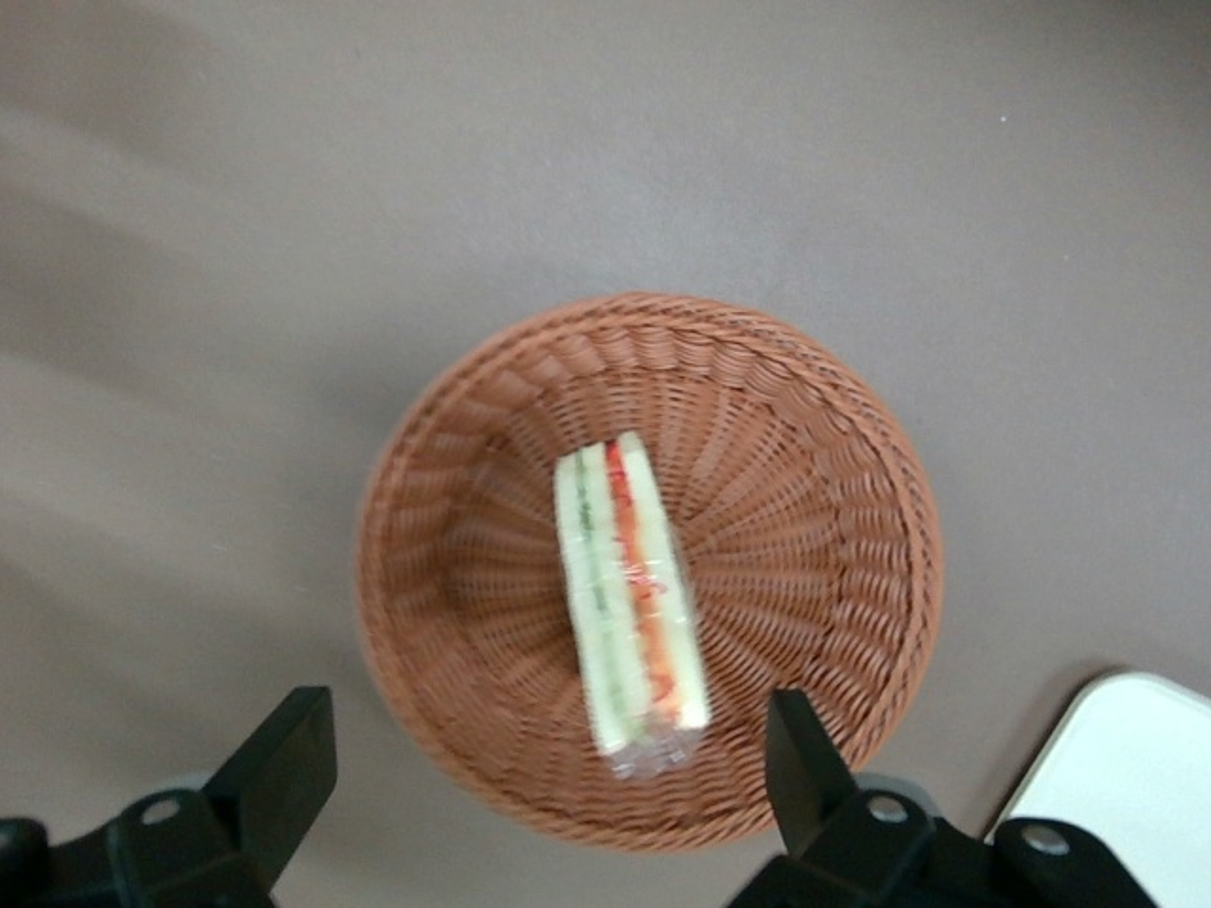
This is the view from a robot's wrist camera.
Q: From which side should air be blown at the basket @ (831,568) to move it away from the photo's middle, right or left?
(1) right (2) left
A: 2
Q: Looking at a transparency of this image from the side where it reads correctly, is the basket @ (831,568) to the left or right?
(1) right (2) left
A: 1
